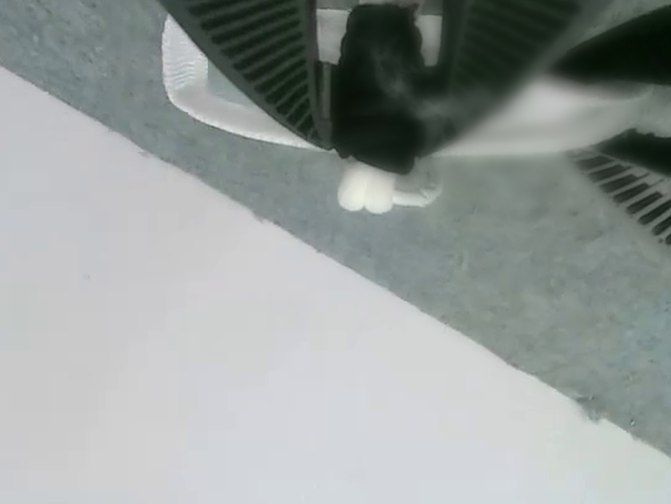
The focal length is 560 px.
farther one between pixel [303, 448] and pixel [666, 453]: pixel [666, 453]
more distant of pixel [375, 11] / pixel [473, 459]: pixel [473, 459]
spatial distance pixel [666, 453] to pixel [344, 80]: 72.4 centimeters
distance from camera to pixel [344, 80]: 12.2 centimeters
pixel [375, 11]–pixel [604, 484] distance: 62.8 centimeters
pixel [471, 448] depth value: 56.0 centimeters
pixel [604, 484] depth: 59.6 centimeters
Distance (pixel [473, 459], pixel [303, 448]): 18.0 centimeters
